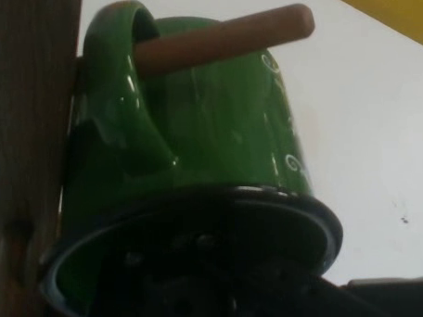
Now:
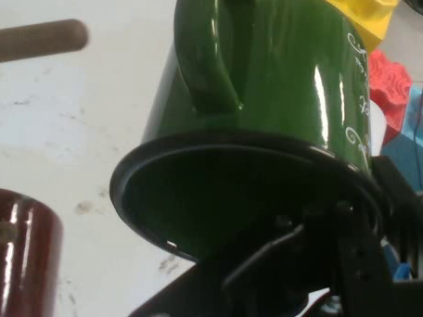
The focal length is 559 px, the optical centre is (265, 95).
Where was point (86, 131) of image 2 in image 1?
hidden
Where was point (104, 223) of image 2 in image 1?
hidden
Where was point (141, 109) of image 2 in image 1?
hidden
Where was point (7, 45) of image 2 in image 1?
[231, 39]
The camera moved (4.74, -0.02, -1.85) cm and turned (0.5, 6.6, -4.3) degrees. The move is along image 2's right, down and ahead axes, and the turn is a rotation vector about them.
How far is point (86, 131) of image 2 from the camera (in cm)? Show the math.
Same point in image 1: hidden, so can't triangulate
Depth by eye ≈ 48.4 cm
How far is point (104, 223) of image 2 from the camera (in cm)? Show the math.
Same point in image 1: hidden, so can't triangulate
Depth by eye ≈ 44.6 cm
